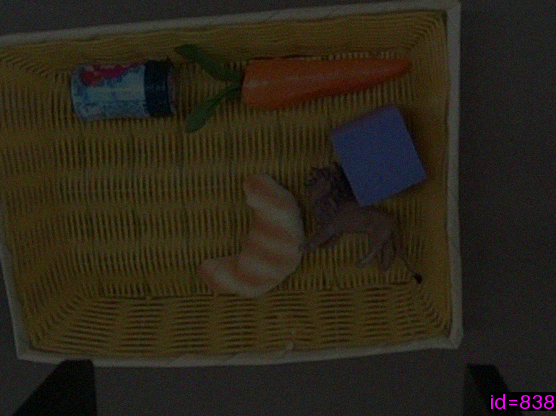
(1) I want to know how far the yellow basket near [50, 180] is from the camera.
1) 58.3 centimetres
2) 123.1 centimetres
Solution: 1) 58.3 centimetres
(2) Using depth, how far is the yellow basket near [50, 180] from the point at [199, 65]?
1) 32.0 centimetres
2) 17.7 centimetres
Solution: 2) 17.7 centimetres
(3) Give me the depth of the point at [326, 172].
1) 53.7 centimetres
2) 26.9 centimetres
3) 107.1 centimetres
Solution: 1) 53.7 centimetres
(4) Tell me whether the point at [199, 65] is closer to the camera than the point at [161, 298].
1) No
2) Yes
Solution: 2) Yes
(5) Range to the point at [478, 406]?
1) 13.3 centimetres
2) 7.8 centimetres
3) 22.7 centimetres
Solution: 1) 13.3 centimetres
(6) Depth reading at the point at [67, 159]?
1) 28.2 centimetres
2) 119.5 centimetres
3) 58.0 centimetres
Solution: 3) 58.0 centimetres
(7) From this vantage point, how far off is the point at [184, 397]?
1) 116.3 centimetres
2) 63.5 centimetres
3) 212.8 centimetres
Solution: 2) 63.5 centimetres
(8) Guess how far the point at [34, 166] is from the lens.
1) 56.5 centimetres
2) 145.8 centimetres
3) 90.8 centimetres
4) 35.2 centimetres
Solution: 1) 56.5 centimetres
